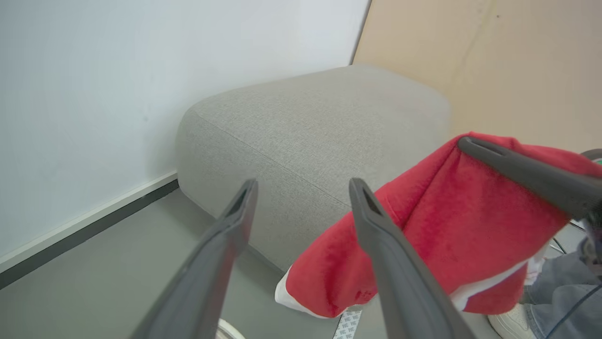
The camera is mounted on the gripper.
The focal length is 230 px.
Query: How far is the surface at <337, 50> from where the picture was taken (centimeters)?
Result: 118.8
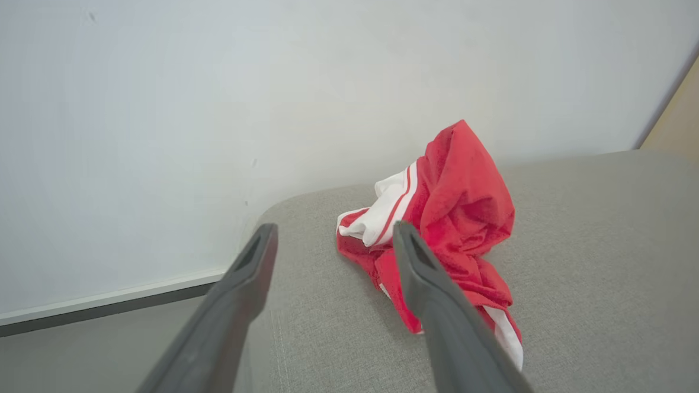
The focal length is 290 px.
Query: How far is the clothing located at <458, 225> from where the picture was taken (centimeters)?
Result: 28.4
